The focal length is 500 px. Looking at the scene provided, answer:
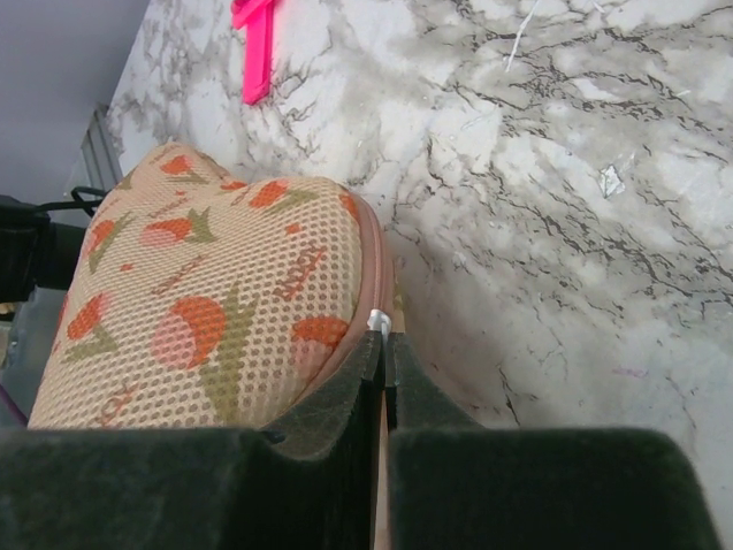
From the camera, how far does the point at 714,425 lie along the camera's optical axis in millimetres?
134

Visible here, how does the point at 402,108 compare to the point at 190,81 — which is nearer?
the point at 402,108

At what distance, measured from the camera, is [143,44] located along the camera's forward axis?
0.593 meters

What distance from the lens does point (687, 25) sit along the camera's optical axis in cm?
15.6

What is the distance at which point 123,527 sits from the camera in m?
0.031

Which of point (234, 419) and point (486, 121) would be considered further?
point (486, 121)

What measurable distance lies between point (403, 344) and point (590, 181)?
0.099m

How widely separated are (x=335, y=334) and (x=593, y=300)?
8.9 cm

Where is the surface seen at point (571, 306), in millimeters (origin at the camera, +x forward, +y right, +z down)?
(171, 73, 11)

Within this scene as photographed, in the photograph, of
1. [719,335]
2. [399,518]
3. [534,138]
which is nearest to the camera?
[399,518]

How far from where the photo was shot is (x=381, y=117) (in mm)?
263

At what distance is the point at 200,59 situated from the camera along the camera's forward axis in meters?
0.459

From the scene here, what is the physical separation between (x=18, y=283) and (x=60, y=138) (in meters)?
0.343

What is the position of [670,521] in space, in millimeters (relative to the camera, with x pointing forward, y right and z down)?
(29, 19, 15)

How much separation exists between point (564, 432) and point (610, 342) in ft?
0.470

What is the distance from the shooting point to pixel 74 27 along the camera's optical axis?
624 millimetres

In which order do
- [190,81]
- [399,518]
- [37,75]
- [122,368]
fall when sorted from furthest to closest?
[37,75] > [190,81] > [122,368] > [399,518]

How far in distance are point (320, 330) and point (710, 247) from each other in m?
0.121

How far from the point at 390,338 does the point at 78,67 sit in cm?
69.3

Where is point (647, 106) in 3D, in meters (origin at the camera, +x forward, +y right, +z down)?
(0.162, 0.096, -0.057)

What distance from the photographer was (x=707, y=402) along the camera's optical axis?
136 mm

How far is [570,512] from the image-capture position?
0.030m

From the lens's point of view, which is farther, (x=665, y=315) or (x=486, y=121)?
(x=486, y=121)
